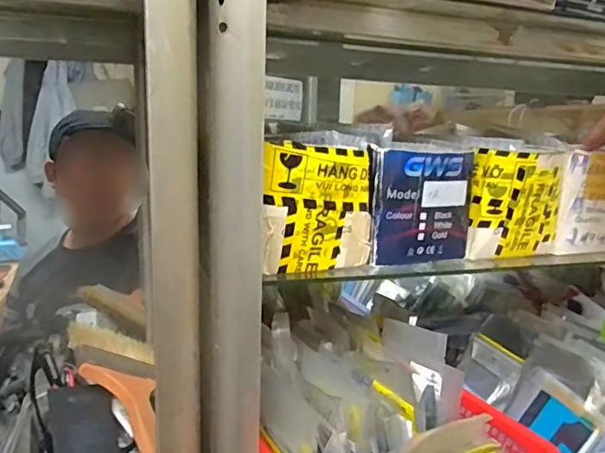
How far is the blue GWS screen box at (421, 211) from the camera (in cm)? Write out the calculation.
Endpoints: (421, 144), (421, 263)
Actual span ≈ 9.6 cm
Span in the image = 263 - 144 = 119 px
Focal length ≈ 510 px
Depth = focal length × actual span / span in the image = 510 × 9.6 / 119 = 41.1 cm
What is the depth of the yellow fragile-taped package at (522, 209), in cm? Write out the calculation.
Endpoints: (516, 150), (516, 257)
Actual span ≈ 9.3 cm
Span in the image = 257 - 150 = 107 px
Depth = focal length × actual span / span in the image = 510 × 9.3 / 107 = 44.3 cm
